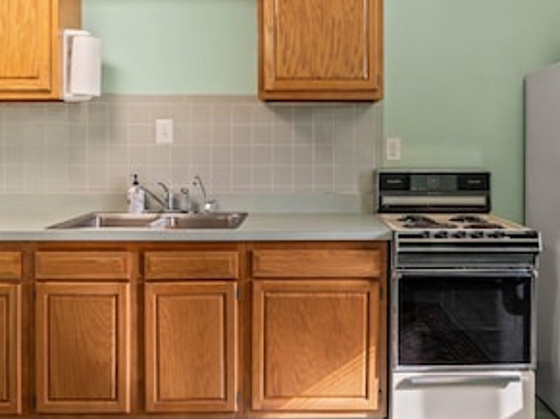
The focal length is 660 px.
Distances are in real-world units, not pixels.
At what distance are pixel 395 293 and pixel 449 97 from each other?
122 cm

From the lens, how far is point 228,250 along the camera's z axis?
2836 mm

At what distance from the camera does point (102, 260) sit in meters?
2.84

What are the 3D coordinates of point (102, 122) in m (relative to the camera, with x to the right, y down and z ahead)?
(-0.91, -0.46, 3.46)

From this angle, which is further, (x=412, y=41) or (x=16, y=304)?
(x=412, y=41)

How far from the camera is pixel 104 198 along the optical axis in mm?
3498

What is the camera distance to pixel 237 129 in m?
3.44

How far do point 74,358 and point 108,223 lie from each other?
28.0 inches

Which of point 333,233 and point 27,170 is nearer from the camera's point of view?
point 333,233

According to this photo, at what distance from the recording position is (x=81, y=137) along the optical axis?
3.47 metres

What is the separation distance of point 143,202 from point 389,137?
1.32 meters

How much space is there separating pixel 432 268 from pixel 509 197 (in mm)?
966

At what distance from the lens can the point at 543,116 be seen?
3111 millimetres

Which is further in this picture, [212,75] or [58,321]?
[212,75]

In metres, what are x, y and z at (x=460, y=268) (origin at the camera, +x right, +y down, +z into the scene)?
(0.76, 0.24, 2.74)

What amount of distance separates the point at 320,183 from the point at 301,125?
320mm

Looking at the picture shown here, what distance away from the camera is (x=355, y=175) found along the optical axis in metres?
3.45

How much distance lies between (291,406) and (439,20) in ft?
6.79

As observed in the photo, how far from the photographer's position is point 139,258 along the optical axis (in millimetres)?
2839

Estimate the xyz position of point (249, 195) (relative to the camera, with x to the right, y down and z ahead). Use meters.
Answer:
(-0.16, -0.08, 3.47)

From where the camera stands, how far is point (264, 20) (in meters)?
3.01
